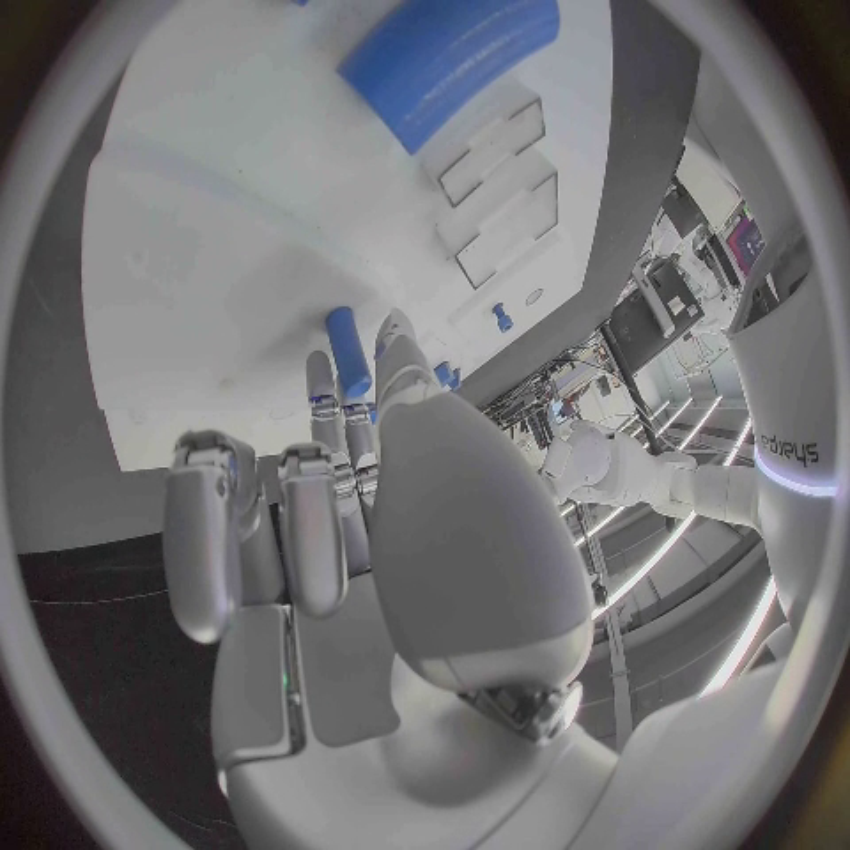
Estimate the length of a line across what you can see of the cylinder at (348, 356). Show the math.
Real size: about 4.3 cm
Opposite edges: (335, 310), (360, 397)
Apparent size = sqrt((360 - 335)^2 + (397 - 310)^2) = 91 px
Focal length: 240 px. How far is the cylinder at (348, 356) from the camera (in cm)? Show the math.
Distance = focal length * real size / apparent size = 240 * 4.3 / 91 = 11.3 cm
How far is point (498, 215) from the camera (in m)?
0.109
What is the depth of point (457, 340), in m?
0.237
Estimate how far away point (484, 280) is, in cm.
14.2
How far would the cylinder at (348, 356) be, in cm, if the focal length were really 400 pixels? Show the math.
Distance = focal length * real size / apparent size = 400 * 4.3 / 91 = 18.9 cm
